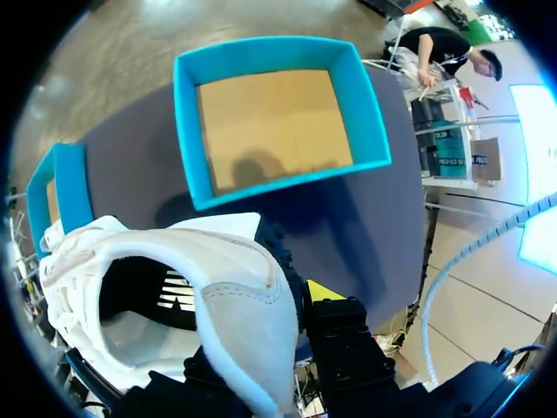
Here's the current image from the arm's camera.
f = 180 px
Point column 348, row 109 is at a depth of fifteen inches.
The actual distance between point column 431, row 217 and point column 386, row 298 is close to sixty-five inches.
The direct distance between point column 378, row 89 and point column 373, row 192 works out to fourteen inches.
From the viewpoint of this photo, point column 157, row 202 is fourteen inches away.
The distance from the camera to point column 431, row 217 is sixty-five inches.
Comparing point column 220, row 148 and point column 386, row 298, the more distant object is point column 386, row 298.
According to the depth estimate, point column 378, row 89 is seventeen inches from the camera.
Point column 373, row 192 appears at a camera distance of nineteen inches.
